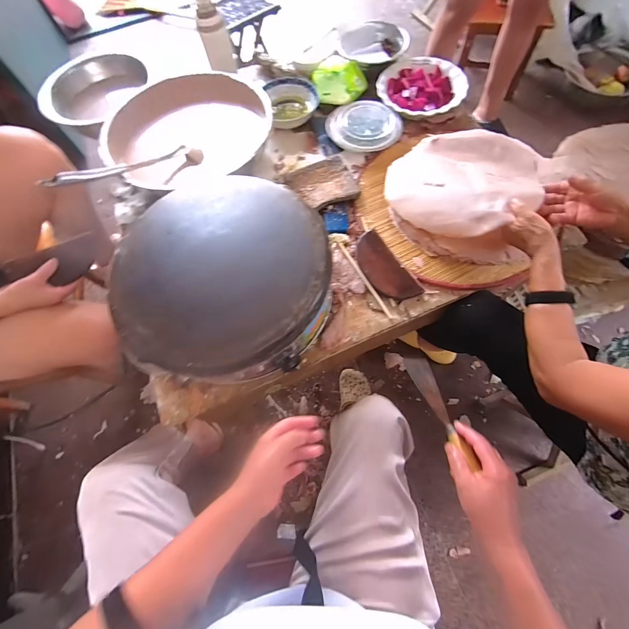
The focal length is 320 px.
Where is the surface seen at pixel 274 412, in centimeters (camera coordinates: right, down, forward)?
(-12.8, 31.1, 101.0)

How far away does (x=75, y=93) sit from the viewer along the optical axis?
0.85 meters

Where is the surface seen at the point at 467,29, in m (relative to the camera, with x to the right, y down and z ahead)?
(0.630, -1.168, 1.306)

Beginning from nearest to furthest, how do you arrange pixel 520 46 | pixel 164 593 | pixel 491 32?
1. pixel 164 593
2. pixel 520 46
3. pixel 491 32

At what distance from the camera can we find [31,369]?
2.236ft

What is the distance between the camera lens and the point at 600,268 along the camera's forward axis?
80.1 cm

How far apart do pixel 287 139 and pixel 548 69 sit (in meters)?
1.53

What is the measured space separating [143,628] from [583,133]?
1.25 m

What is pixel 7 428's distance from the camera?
1028 millimetres

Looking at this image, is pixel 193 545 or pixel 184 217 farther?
pixel 184 217

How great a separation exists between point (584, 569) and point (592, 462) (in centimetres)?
47.9

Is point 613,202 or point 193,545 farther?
point 613,202

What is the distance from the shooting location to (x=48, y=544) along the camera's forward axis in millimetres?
924

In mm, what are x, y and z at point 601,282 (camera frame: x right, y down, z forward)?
(726, -80, 806)

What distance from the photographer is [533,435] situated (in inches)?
36.19

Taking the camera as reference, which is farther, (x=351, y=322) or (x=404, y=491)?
(x=351, y=322)

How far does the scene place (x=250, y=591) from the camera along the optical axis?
50.5 cm

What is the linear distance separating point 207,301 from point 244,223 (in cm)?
15.7

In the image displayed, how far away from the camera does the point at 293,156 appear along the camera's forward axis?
2.677 feet

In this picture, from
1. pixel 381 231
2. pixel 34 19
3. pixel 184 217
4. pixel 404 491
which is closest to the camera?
pixel 404 491

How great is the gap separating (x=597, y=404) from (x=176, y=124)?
1001 mm

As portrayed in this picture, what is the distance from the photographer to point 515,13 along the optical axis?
1.02m

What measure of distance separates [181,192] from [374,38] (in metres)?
0.74
